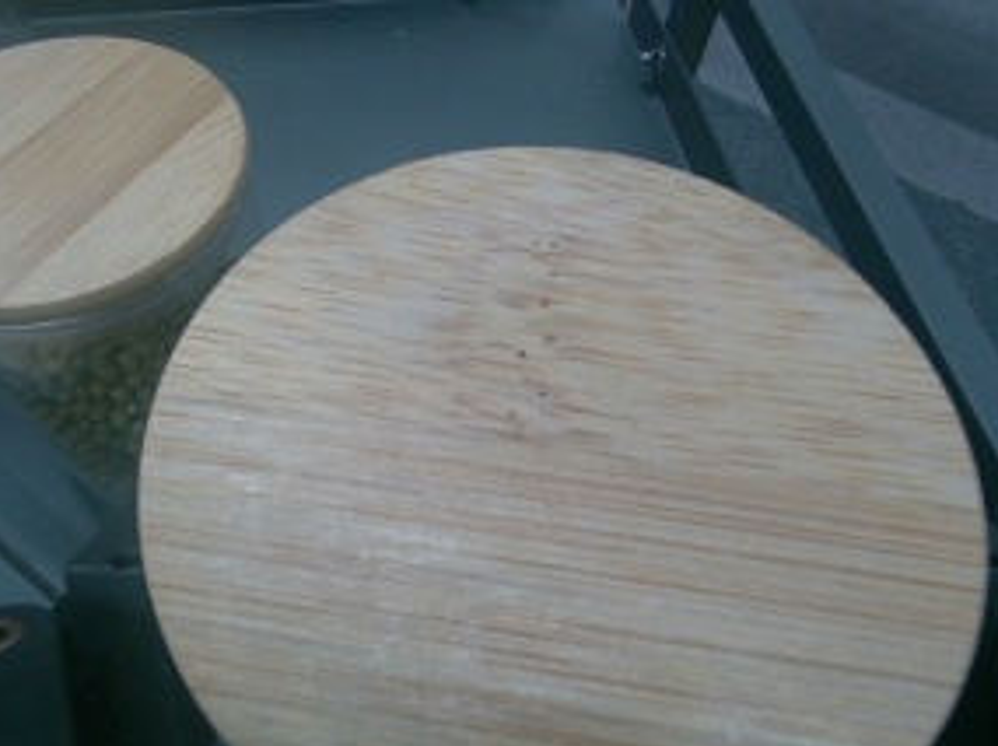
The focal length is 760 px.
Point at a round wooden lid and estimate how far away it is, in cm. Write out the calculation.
Location: (565, 534)
Opposite edges: (141, 493), (978, 493)
Size in the image = 978 - 141 = 837 px
Actual size ~ 5.9 cm
Depth = focal length * actual size / size in the image = 760 * 5.9 / 837 = 5.4 cm
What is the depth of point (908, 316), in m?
0.156
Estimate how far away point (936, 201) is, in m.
1.254
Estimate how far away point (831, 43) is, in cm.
146.9
